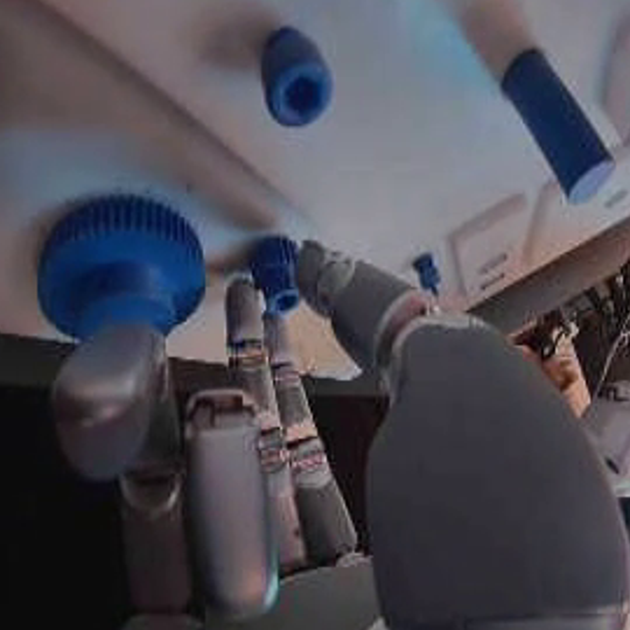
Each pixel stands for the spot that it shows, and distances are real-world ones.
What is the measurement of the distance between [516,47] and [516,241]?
0.501 ft

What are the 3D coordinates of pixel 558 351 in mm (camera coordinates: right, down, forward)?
(1122, 97, 1170)

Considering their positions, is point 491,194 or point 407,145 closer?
point 407,145

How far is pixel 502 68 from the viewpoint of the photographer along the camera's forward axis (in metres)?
0.078

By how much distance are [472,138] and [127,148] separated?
0.115m

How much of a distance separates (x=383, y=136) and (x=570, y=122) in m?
0.057

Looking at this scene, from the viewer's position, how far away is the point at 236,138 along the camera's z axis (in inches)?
3.14

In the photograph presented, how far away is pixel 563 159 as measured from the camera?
6.6 centimetres

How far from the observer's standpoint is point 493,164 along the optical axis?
126mm

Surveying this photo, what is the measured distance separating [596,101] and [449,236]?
0.103 m

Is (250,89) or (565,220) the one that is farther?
(565,220)

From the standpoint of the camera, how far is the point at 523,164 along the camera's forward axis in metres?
0.130

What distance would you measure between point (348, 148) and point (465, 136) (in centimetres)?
4.6

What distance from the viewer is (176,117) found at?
7.7 centimetres

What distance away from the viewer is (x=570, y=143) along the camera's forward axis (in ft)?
0.210

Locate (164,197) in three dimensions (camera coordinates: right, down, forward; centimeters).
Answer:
(-4.9, -3.1, 9.6)

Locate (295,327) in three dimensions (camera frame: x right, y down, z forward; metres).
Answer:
(-0.013, 0.007, 0.208)

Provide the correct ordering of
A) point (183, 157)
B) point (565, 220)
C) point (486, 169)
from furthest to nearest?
1. point (565, 220)
2. point (486, 169)
3. point (183, 157)

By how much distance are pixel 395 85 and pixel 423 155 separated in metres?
0.035

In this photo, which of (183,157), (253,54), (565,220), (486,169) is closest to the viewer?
(253,54)

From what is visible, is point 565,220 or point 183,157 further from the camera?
point 565,220

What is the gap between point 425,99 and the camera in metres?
0.086

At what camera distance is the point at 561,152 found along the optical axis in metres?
0.067
